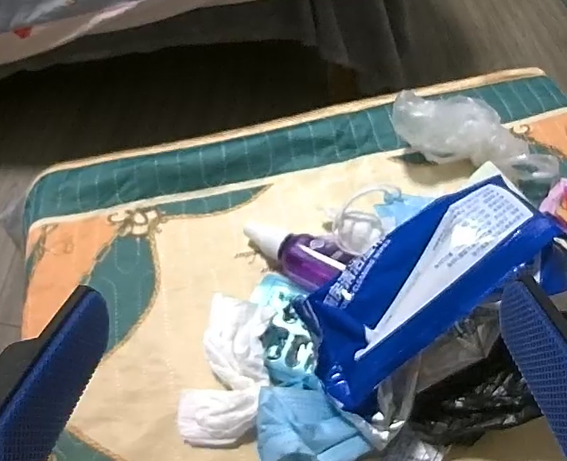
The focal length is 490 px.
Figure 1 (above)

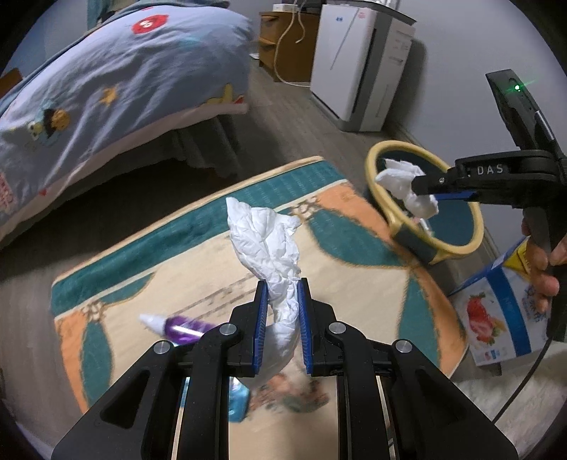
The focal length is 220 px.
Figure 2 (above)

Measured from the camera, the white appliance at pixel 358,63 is 581 millimeters away.
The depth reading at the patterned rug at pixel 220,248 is 257 millimeters.
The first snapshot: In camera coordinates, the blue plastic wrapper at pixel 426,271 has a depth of 236 millimeters.
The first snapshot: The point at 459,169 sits 385 millimeters from the camera.
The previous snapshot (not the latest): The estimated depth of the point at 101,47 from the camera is 663 millimeters.
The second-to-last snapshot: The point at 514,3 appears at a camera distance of 937 millimeters.
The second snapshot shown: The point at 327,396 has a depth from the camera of 175 millimeters.
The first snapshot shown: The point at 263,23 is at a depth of 613 millimeters.
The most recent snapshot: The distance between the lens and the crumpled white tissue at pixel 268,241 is 140 millimeters.
